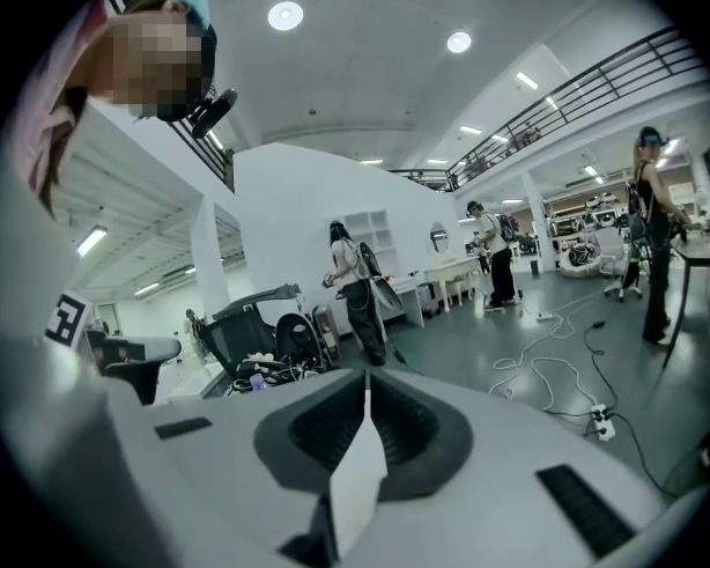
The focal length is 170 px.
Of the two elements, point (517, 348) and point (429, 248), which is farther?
point (429, 248)

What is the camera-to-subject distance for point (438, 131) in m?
4.320

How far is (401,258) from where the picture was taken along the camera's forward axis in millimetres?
2766

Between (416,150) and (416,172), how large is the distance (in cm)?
177.5

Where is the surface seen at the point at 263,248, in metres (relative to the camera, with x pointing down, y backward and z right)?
(-0.537, -2.464, -1.397)

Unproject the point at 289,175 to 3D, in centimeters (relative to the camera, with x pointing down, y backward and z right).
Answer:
(-175.0, -247.6, -108.0)

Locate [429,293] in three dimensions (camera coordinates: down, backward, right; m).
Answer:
(0.145, -2.530, 1.147)

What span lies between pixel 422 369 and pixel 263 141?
716.2 cm

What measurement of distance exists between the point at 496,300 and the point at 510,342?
3.722ft

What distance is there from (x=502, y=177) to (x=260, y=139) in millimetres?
6852

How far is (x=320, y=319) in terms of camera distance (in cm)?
206.6

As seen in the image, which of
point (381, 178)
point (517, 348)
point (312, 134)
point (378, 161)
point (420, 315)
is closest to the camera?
point (517, 348)

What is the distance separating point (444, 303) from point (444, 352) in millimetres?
1174

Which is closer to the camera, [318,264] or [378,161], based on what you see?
[318,264]

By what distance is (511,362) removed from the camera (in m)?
1.026

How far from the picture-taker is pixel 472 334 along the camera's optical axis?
1.690m

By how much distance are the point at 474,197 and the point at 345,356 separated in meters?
5.105

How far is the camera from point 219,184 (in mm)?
1859

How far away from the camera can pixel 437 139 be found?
4.530 metres

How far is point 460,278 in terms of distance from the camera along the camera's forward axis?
2.674 metres

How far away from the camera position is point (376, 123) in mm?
4428

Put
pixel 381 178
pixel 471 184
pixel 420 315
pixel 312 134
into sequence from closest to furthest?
pixel 420 315, pixel 381 178, pixel 471 184, pixel 312 134

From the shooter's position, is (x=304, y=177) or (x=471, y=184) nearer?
(x=304, y=177)
